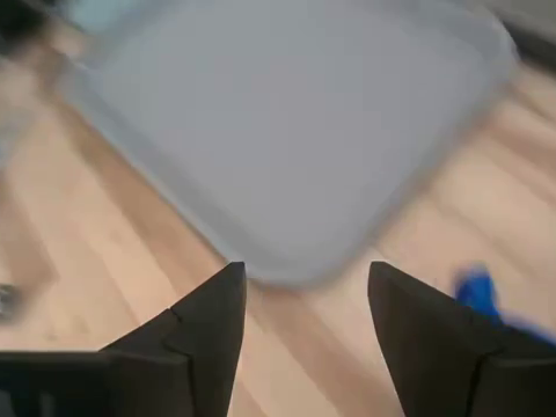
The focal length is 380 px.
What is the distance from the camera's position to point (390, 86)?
0.40 metres

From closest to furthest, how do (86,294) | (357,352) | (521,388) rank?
(521,388), (357,352), (86,294)

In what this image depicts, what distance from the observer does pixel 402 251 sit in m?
0.33

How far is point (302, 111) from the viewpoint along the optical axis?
16.00 inches

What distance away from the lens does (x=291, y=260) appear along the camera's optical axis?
1.120ft

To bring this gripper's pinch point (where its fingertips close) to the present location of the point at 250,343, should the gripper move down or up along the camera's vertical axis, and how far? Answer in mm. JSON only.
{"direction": "down", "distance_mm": 96}

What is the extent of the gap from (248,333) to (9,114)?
17.68 inches

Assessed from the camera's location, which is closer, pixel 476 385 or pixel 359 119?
pixel 476 385

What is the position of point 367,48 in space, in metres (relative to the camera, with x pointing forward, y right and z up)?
(0.426, 0.101, 0.180)

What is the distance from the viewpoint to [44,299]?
0.38 meters

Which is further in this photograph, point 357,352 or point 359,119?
point 359,119

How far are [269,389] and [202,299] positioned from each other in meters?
0.26

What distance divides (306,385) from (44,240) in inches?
12.46

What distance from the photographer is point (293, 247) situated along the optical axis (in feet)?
1.14

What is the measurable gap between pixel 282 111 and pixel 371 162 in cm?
11.5

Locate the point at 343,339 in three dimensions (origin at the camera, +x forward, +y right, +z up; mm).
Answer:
(308, 53, -108)

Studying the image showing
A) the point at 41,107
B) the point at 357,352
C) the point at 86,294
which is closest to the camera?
the point at 357,352

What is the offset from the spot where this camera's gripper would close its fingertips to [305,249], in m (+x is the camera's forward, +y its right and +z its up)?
(0.233, 0.016, -0.018)

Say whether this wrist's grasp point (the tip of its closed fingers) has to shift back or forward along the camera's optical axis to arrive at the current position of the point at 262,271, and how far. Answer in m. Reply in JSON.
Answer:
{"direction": "forward", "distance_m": 0.211}

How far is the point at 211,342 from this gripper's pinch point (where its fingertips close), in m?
0.04

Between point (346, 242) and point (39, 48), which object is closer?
point (346, 242)

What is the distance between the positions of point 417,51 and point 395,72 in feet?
0.12

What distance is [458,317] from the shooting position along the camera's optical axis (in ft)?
0.24

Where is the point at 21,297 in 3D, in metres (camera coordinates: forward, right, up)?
(0.382, -0.266, -0.092)

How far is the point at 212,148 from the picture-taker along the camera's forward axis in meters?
0.41

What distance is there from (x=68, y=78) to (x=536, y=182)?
544mm

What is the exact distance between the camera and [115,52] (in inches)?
19.90
